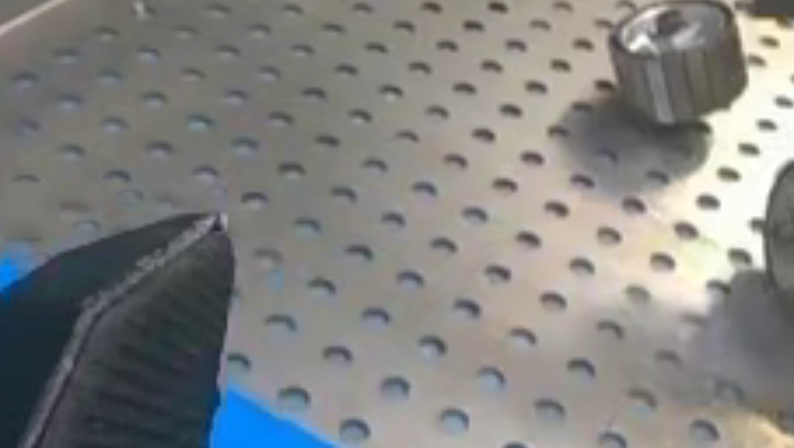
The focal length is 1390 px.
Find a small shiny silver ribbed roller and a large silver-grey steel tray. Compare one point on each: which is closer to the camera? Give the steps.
Small shiny silver ribbed roller: pixel (673, 54), depth ≈ 37.6 cm
Large silver-grey steel tray: pixel (316, 12), depth ≈ 41.4 cm
Compare the depths: 37.6 < 41.4
Answer: small shiny silver ribbed roller
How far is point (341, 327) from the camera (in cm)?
31.0
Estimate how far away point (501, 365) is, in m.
0.31
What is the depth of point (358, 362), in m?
0.30
